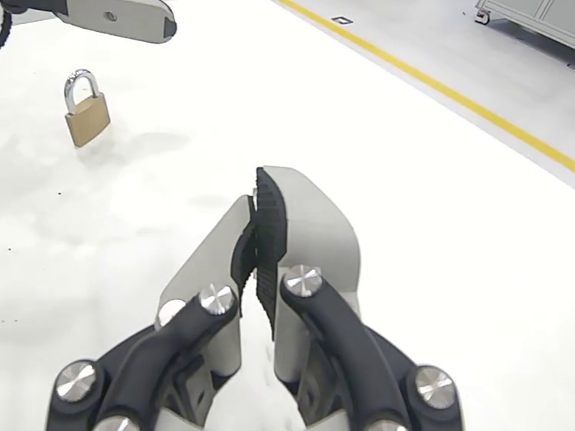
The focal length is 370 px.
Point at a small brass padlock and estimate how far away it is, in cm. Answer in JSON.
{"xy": [88, 118], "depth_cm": 34.8}
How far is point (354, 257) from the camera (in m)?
0.10
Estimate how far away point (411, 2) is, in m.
3.02
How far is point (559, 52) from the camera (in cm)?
250.2
